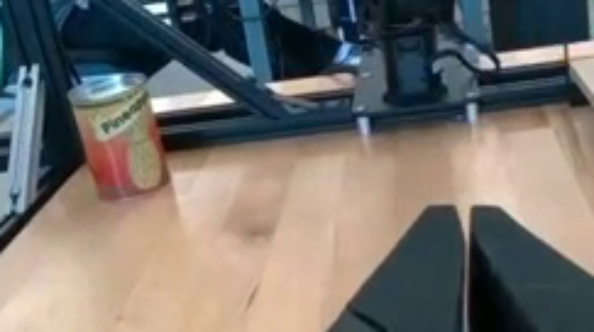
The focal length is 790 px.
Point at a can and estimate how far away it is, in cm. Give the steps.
Pixel: (113, 108)
Opposite edges: (104, 77), (134, 193)
Apparent span = √((134 - 104)² + (193 - 77)²) = 120 px
Real span ≈ 10.7 cm
Depth = focal length · real span / apparent span = 790 · 10.7 / 120 = 70.4 cm
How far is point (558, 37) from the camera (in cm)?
276.0
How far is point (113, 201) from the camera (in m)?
0.714
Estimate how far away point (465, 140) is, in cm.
73.3
